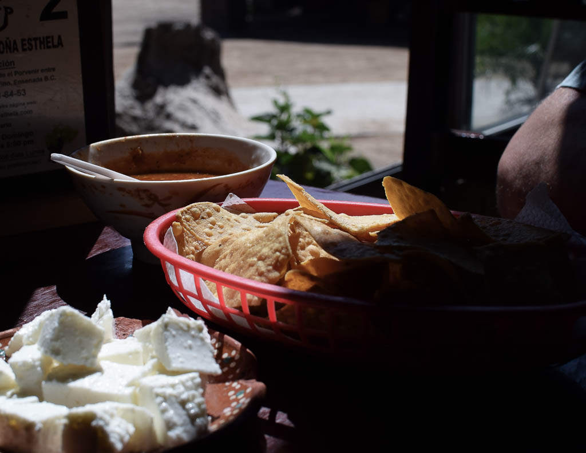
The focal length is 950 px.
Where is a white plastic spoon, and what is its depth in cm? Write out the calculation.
Position in the image: (89, 168)
Endpoints: (51, 156), (138, 180)
Span in pixels = sqrt((138 - 51)^2 + (180 - 156)^2) = 90 px
True span: about 5.6 cm
Distance = focal length * true span / span in pixels = 950 * 5.6 / 90 = 59.1 cm
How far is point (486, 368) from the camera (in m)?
0.441
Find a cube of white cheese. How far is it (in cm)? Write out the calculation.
Position in the image: (95, 385)
Endpoints: (43, 394), (154, 371)
Span in pixels = sqrt((154 - 43)^2 + (394 - 371)^2) = 113 px
True span: about 5.0 cm
Distance = focal length * true span / span in pixels = 950 * 5.0 / 113 = 42.0 cm
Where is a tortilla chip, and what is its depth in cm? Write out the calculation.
Position in the image: (339, 219)
Endpoints: (277, 174), (379, 230)
Span in pixels = sqrt((379 - 277)^2 + (230 - 174)^2) = 116 px
True span: about 6.5 cm
Distance = focal length * true span / span in pixels = 950 * 6.5 / 116 = 53.2 cm
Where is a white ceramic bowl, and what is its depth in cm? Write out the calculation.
Position in the image: (175, 193)
Endpoints: (80, 195), (276, 156)
Span in pixels = sqrt((276 - 80)^2 + (195 - 156)^2) = 200 px
True span: about 12.7 cm
Distance = focal length * true span / span in pixels = 950 * 12.7 / 200 = 60.3 cm
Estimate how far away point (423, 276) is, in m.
0.453
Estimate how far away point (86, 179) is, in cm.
57.7
